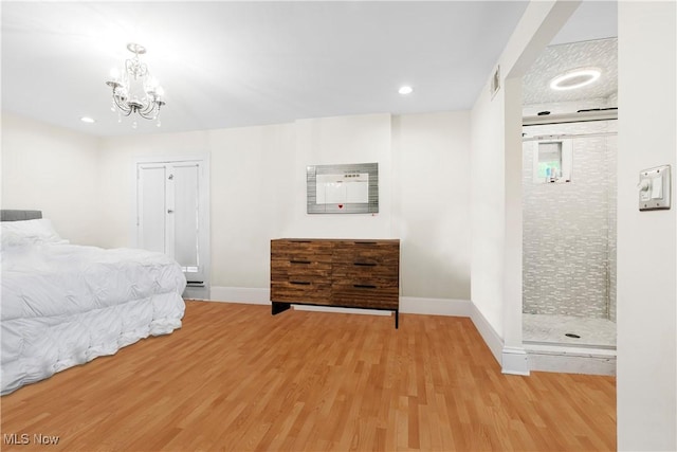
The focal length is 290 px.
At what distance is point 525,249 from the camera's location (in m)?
3.24

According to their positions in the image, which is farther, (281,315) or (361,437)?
(281,315)

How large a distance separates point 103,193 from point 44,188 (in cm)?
79

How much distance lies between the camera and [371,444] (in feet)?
4.80

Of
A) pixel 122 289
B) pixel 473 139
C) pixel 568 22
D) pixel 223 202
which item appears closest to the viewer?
pixel 568 22

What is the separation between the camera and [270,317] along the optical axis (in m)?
3.63

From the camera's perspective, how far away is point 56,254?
2.98 meters

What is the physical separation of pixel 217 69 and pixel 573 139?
3.67 meters

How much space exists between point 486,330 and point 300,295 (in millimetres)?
2007

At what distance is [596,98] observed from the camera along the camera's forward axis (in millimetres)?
3074

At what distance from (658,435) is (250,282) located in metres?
4.17

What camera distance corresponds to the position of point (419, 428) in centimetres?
158

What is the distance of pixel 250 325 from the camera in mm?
3305

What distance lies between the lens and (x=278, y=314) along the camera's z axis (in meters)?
3.72

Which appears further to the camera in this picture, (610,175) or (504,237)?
(610,175)

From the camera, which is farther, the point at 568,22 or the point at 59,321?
the point at 59,321

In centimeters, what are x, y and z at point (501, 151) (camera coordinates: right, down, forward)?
(131, -59, 232)

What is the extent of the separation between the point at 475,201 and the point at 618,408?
8.61ft

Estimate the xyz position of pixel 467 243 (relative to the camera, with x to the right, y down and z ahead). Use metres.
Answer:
(1.63, 0.23, 3.68)

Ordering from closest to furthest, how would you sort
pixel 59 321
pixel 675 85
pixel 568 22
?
pixel 675 85
pixel 568 22
pixel 59 321

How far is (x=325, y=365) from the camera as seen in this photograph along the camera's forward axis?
2316 millimetres

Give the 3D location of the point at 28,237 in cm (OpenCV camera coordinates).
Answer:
(-359, 13, 335)

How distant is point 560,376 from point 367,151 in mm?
2945
